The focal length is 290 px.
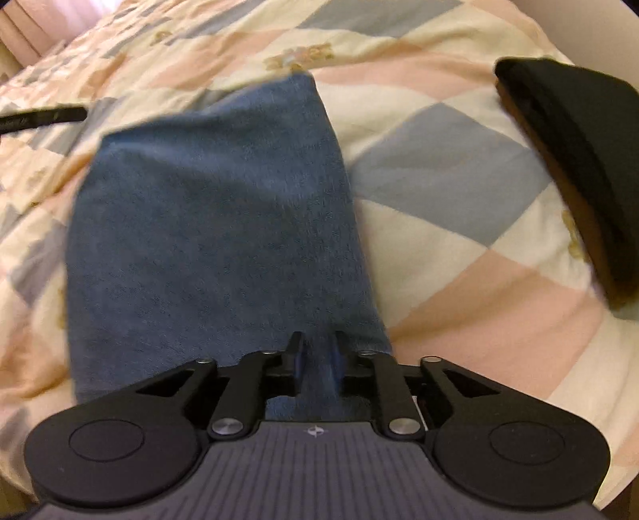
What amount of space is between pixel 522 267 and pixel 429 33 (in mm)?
290

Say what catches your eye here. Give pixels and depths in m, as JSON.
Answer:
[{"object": "checkered quilt", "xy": [447, 176], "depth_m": 0.201}, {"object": "blue garment", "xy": [216, 240], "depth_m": 0.155}]

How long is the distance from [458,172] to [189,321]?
0.21 metres

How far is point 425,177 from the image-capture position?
0.20m

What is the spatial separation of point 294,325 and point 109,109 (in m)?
0.45

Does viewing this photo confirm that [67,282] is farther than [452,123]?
No

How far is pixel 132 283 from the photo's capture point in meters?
0.16

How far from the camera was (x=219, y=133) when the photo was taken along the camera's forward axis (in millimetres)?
158

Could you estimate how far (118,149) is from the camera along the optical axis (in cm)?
16.6

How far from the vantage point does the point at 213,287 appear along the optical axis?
0.15m

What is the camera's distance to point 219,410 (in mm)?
61

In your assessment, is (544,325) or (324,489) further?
(544,325)

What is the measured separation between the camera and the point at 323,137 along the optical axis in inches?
5.81

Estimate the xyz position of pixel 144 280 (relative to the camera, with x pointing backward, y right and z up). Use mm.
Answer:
(-158, -103, -7)

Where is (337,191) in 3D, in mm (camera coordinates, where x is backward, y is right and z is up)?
(-146, 11, 38)

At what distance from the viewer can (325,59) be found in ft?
0.91

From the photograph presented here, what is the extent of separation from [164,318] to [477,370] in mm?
191

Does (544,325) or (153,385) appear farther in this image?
(544,325)
